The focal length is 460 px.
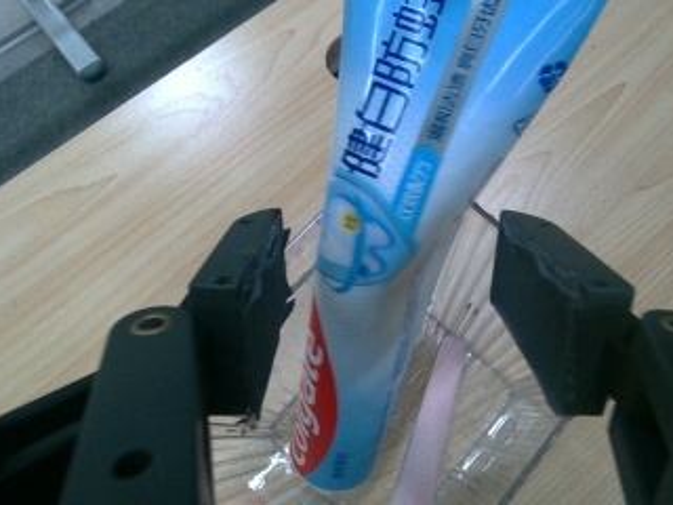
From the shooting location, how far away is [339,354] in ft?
0.43

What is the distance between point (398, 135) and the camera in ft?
0.32

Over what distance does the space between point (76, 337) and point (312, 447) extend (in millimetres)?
160

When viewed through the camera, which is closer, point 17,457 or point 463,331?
point 17,457

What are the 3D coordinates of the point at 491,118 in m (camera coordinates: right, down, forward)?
(0.033, -0.028, 0.095)

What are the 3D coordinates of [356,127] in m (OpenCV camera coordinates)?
(0.005, -0.027, 0.100)

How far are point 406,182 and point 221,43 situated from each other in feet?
0.90

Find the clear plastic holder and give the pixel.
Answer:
(505, 421)

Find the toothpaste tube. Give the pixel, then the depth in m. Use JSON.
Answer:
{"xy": [390, 261], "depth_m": 0.111}

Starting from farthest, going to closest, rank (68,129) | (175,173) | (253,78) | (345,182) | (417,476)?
(68,129)
(253,78)
(175,173)
(417,476)
(345,182)

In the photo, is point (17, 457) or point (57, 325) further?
point (57, 325)

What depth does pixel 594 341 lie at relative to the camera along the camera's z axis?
7.8 cm

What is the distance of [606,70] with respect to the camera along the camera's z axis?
0.897 ft

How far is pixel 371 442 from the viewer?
0.511 ft

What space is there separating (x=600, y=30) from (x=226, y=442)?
332 mm

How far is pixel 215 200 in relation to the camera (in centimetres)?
27.3

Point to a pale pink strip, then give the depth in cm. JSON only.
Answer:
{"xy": [432, 421], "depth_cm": 17.0}

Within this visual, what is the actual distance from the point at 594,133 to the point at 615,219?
0.06 metres

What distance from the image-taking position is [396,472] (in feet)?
0.67

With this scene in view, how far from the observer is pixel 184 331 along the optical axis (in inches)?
2.85
